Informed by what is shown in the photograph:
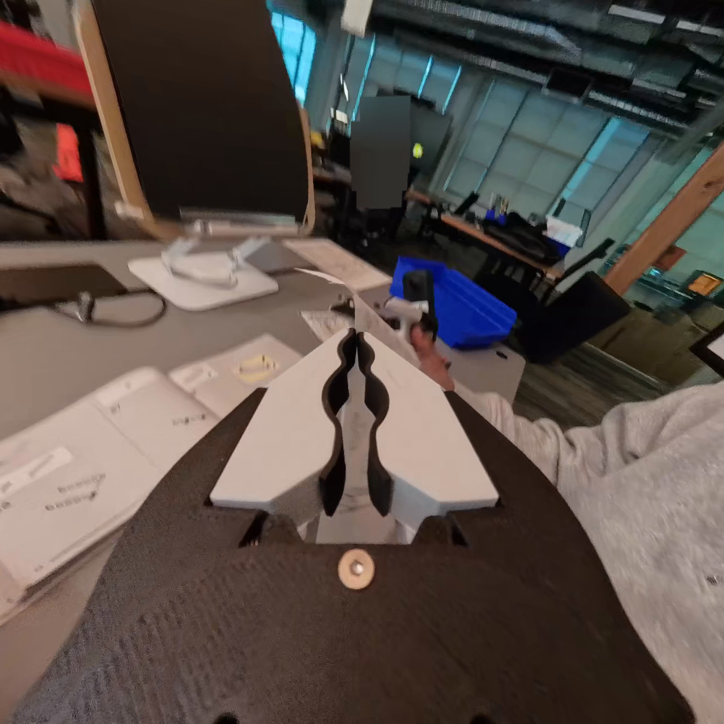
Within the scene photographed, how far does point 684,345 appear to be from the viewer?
3.503m

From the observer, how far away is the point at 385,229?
2.891 m

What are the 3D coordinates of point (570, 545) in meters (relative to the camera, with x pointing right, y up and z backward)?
(0.039, -0.035, -0.057)

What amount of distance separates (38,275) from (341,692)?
628mm

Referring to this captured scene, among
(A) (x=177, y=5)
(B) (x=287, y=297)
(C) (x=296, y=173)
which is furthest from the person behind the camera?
(B) (x=287, y=297)

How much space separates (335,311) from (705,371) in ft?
14.750

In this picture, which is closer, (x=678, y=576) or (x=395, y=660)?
(x=395, y=660)

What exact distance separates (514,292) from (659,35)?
342.7 centimetres

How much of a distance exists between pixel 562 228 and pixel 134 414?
2.991 metres

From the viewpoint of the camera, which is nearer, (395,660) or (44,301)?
(395,660)

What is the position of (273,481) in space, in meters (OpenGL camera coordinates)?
(-0.020, -0.027, -0.068)

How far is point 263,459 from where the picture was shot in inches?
2.88

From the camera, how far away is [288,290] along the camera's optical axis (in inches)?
26.22

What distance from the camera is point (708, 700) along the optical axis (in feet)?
0.743

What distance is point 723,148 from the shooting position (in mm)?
1938

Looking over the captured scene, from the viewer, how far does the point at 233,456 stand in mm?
74

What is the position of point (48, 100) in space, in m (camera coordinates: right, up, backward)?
(-1.189, 0.993, -1.151)

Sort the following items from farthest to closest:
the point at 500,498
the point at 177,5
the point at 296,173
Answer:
the point at 296,173 → the point at 177,5 → the point at 500,498

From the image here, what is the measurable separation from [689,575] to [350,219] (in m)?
2.703

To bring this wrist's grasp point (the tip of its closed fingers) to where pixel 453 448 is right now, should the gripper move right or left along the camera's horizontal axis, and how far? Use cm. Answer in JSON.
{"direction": "right", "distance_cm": 2.3}

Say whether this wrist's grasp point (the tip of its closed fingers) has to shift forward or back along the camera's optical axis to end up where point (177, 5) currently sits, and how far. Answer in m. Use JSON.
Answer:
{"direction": "forward", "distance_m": 0.215}

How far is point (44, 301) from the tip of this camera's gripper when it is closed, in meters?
0.492

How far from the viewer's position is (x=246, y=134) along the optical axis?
45.2 centimetres

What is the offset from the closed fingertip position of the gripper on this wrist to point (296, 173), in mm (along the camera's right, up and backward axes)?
(-117, 322, -388)

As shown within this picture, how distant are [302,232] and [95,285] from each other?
34.3 centimetres

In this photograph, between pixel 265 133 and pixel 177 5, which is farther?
pixel 265 133

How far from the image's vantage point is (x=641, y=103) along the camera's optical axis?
13.964ft
